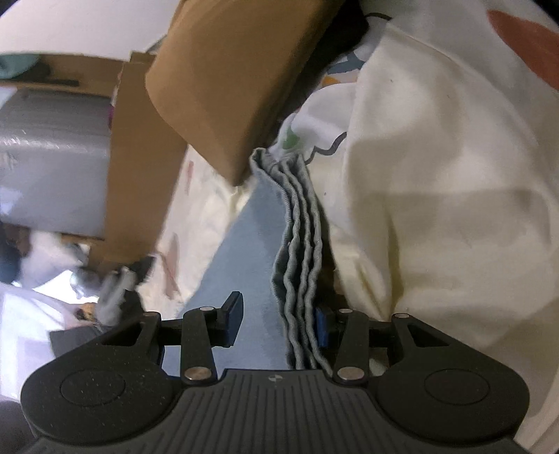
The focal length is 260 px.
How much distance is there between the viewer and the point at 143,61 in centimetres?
36.0

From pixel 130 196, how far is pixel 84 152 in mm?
207

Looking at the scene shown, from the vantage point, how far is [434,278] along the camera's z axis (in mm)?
103

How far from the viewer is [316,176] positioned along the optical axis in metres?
0.169

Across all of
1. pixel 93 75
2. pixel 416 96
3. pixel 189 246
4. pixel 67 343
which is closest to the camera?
pixel 416 96

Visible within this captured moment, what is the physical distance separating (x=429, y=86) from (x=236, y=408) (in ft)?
0.452

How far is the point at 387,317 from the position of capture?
0.117m

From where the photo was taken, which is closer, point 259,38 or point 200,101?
point 259,38

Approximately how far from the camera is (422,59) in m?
0.090

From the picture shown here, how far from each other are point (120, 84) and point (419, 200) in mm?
549

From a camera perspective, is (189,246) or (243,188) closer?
(243,188)

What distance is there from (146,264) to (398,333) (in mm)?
1020

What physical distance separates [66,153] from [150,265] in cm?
52.2

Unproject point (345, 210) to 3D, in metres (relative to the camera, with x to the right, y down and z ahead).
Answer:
(0.031, -0.013, 0.113)

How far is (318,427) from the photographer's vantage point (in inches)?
1.63

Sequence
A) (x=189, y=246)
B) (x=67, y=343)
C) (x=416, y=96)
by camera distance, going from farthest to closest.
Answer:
(x=67, y=343), (x=189, y=246), (x=416, y=96)

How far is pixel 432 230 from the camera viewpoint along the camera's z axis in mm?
105

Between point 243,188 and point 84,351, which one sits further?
point 243,188

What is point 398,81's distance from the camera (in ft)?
0.322

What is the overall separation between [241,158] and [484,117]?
0.621ft

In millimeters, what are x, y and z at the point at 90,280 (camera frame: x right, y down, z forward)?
(-825, 183, 949)

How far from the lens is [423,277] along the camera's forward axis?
0.108 meters

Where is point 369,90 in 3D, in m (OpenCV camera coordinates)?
(0.045, -0.072, 0.106)
